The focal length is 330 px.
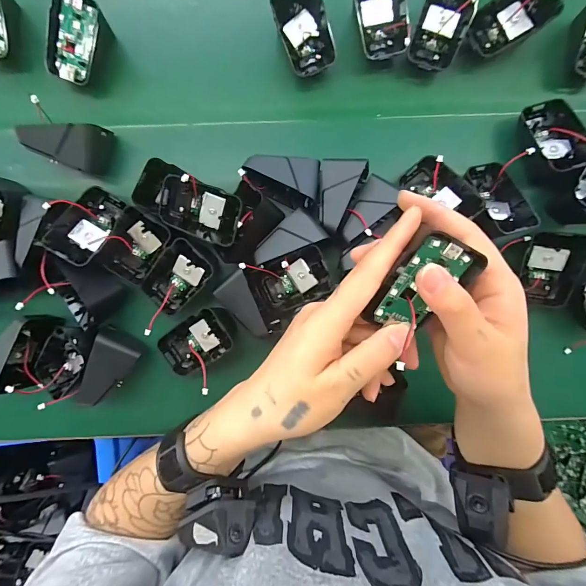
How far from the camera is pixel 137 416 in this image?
0.333 m

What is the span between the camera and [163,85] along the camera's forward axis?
314 millimetres

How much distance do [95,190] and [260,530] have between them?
302mm

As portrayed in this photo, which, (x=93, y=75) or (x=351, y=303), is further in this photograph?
(x=93, y=75)

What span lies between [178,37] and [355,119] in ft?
0.617

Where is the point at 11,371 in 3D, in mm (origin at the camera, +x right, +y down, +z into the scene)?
(-254, 70, 301)

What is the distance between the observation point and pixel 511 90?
0.335 metres

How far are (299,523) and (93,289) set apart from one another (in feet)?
0.802

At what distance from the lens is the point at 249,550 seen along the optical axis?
21.7cm

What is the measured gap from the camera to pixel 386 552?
9.20 inches

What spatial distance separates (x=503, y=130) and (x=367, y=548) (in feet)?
1.195

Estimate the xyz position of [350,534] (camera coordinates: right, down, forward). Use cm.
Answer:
(4.0, 16.7, 24.2)

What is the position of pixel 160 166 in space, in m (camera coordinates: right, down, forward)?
(-0.111, -0.107, 0.274)

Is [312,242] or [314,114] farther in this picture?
[314,114]

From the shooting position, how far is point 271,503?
261 millimetres

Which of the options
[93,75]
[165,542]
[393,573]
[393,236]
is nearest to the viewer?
[393,236]

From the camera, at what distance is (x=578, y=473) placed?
0.620 m

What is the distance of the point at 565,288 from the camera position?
11.92 inches

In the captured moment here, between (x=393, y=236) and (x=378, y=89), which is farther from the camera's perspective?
(x=378, y=89)

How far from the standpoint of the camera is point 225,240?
0.276 metres

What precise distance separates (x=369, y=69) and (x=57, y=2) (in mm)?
284

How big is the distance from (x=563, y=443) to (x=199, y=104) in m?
0.795

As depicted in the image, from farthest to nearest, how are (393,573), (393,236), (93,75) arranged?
(93,75) → (393,573) → (393,236)
